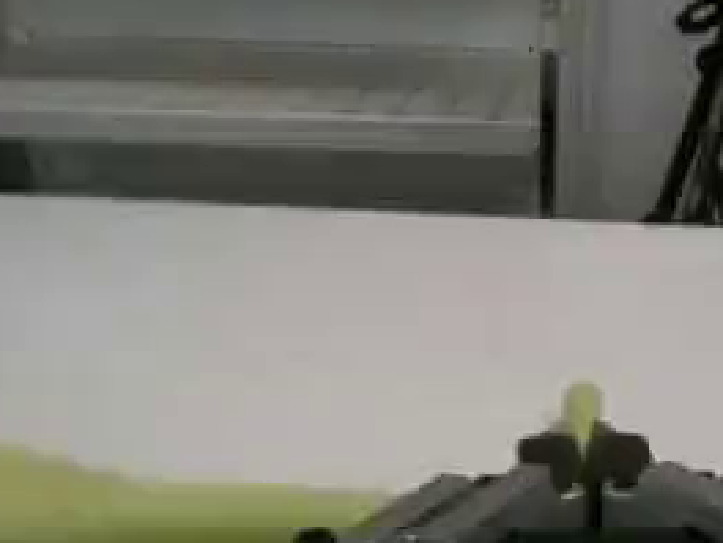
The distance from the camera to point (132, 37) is 153.8 centimetres.
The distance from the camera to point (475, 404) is 39.3 centimetres.
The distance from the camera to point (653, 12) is 137.9 centimetres.
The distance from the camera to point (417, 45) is 141.4 centimetres.
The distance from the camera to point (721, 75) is 99.8 centimetres.
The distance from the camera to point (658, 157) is 145.0 centimetres.
